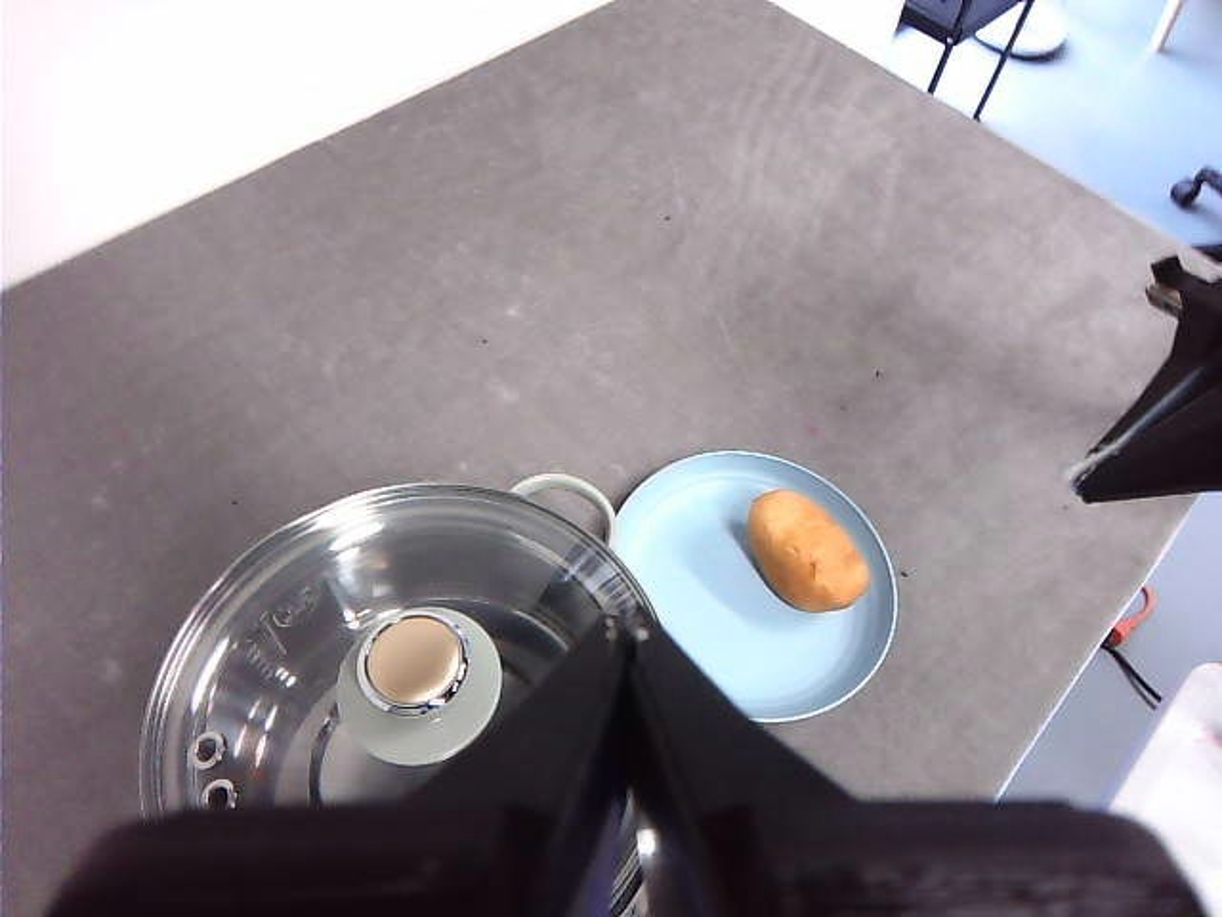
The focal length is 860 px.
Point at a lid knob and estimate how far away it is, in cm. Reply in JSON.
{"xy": [417, 669], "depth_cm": 36.7}
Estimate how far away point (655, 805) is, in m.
0.096
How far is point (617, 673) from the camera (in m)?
0.108
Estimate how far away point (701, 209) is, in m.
0.829
